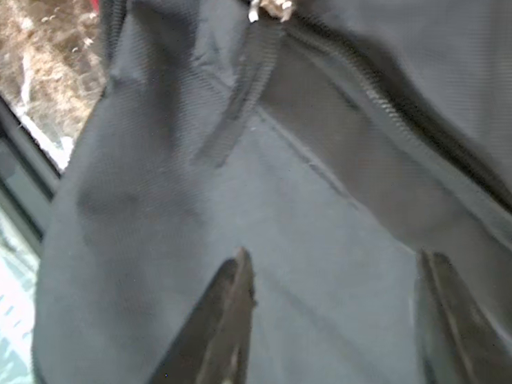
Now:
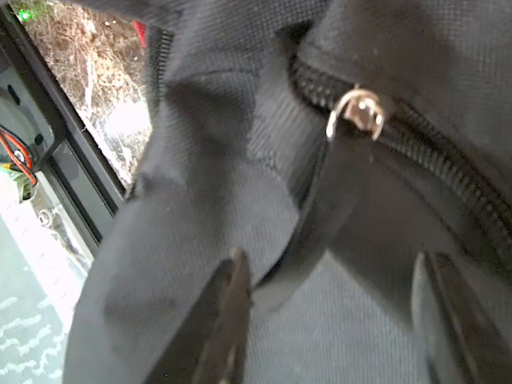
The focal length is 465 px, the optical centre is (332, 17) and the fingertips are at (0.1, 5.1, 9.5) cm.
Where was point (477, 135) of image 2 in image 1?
[354, 25]
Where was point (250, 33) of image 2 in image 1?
out of view
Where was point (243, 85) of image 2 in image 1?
[187, 6]
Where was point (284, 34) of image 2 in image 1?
out of view
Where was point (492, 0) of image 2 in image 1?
out of view
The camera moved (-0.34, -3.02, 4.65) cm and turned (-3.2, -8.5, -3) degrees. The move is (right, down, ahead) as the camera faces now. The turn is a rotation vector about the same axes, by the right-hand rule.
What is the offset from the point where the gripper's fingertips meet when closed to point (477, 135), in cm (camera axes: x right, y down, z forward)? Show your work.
Match in image 1: (354, 25)
Lens distortion: small
With the camera's turn undone = (354, 25) rotated by (3.2, 8.5, 3) degrees = (424, 2)
Parallax in y = 2 - 135 = -133 px
Pixels from centre = 2 - 17 = -15 px
Depth = (focal length × move down - pixels from centre × move ahead) / parallax = (465 × (-3.02) - (-15) × 4.65) / (-133) = (-1404.3 - (-69.75)) / (-133) = -1334.55 / (-133) = 10.0 cm
Right of the camera = (x - centre x) × depth / focal length = (477 - 332) × 10.0 / 465 = 3.1 cm
Down from the camera = (y - centre y) × depth / focal length = (135 - 17) × 10.0 / 465 = 2.5 cm
From the fingertips = (right, down, depth) - fingertips = (3.1, 2.5, 10.0) - (0.1, 5.1, 9.5) = (3.0, -2.6, 0.5) cm
If I closed now, would that point be between the fingertips? no
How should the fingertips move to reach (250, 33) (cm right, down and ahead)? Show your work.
Match in image 1: out of view, so can't triangulate
Estimated depth ≈ 11.3 cm
Right of the camera = (x - centre x) × depth / focal length = (250 - 332) × 11.3 / 465 = -2.0 cm
Down from the camera = (y - centre y) × depth / focal length = (33 - 17) × 11.3 / 465 = 0.4 cm
From the fingertips = (right, down, depth) - fingertips = (-2.0, 0.4, 11.3) - (0.1, 5.1, 9.5) = (-2.1, -4.7, 1.8) cm
If I closed now, would that point be between the fingertips? no
